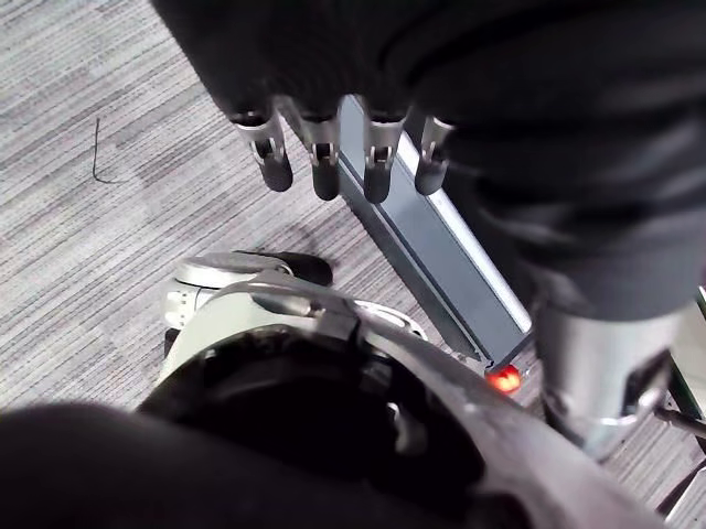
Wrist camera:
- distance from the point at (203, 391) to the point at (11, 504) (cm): 6.1
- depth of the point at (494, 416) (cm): 8.5
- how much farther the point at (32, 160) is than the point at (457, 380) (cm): 41.6
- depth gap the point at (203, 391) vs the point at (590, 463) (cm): 3.1
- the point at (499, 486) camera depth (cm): 7.9
